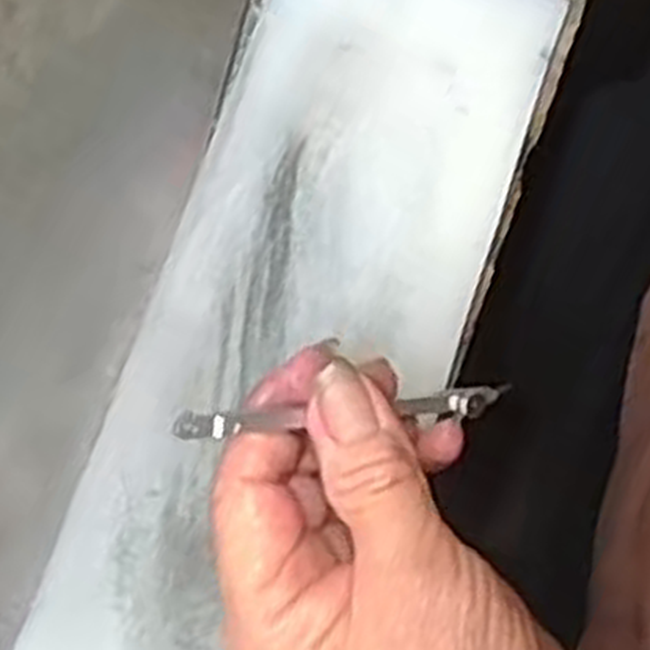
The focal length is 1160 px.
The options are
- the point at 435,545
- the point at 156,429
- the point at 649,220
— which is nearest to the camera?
the point at 435,545

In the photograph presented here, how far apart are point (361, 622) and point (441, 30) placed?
188 mm

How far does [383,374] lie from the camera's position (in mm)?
294

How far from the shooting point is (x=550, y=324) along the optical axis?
1.478ft

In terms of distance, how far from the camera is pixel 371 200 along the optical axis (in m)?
0.35

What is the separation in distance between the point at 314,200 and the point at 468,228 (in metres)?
0.05

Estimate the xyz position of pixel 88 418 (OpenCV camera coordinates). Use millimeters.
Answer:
(-73, 29, 364)

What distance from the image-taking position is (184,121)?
37.2 cm

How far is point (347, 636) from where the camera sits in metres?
0.26

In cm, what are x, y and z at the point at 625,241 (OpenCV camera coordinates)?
(11.7, -3.3, 44.5)

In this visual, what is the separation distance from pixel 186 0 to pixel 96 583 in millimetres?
185

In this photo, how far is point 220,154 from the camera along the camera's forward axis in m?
0.36

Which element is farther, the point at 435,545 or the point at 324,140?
the point at 324,140

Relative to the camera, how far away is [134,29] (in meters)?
0.38

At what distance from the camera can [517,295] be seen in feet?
1.48

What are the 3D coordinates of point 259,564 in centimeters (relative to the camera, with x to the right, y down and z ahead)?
(-1.5, 5.4, 26.9)

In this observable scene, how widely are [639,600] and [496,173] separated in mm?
143

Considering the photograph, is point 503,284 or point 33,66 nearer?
point 33,66

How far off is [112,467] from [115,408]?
0.057 feet

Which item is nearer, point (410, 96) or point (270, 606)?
point (270, 606)

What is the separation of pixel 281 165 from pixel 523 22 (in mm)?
89

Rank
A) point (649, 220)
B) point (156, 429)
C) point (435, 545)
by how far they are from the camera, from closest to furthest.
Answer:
point (435, 545)
point (156, 429)
point (649, 220)

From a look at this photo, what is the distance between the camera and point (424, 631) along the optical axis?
0.25m
